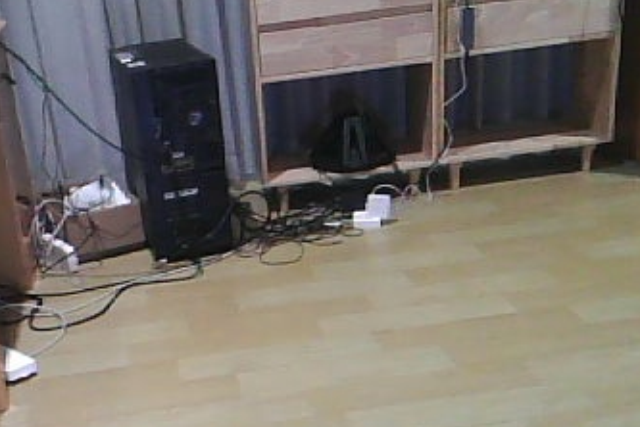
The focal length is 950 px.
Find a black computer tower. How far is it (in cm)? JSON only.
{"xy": [164, 81], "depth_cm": 269.2}
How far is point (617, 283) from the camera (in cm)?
242.3
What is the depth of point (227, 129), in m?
3.484
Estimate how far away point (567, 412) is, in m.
1.889
